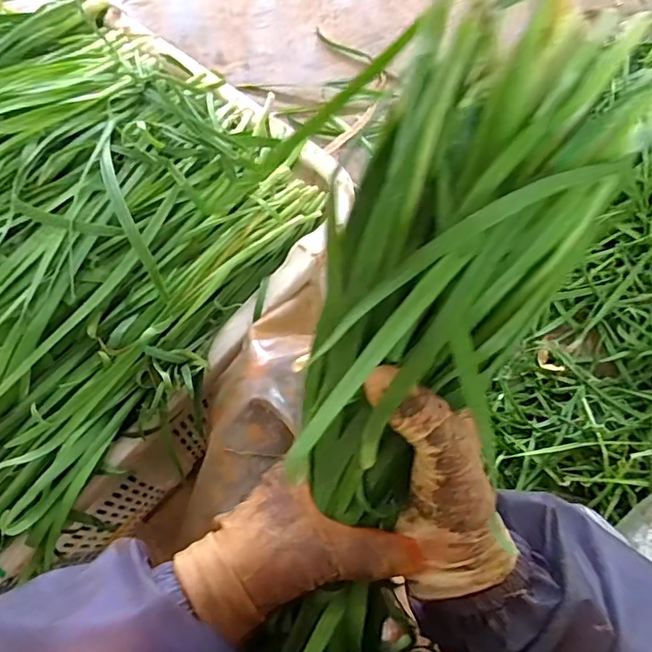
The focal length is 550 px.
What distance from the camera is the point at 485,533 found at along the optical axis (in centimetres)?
27.4

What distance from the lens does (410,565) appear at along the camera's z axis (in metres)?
0.284

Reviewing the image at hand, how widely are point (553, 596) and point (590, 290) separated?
71.7 cm

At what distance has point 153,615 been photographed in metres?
0.234

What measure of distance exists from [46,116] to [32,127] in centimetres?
2.0

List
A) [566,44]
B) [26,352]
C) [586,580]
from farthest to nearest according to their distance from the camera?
[26,352], [586,580], [566,44]

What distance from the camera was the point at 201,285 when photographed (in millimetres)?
481

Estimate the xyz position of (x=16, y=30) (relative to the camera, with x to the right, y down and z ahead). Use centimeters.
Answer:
(-32.9, -31.1, 58.8)

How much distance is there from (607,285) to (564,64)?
751 mm

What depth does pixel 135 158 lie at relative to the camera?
50.9 centimetres

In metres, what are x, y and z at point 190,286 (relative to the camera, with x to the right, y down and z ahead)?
(-0.120, -0.033, 0.478)

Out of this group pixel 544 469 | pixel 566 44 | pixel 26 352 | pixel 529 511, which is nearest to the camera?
pixel 566 44

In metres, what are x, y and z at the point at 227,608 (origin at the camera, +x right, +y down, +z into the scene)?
(-0.049, 0.141, 0.258)

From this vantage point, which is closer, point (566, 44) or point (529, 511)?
point (566, 44)

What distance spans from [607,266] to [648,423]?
25.3 cm

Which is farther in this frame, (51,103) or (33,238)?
(51,103)

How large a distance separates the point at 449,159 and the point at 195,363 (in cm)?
29.2

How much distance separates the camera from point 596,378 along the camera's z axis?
0.869m

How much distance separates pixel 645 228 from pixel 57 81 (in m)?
0.851

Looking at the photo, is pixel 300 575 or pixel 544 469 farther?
pixel 544 469

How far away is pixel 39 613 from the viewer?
0.811 feet

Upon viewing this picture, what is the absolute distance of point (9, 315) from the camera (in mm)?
403

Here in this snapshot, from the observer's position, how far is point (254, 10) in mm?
1191
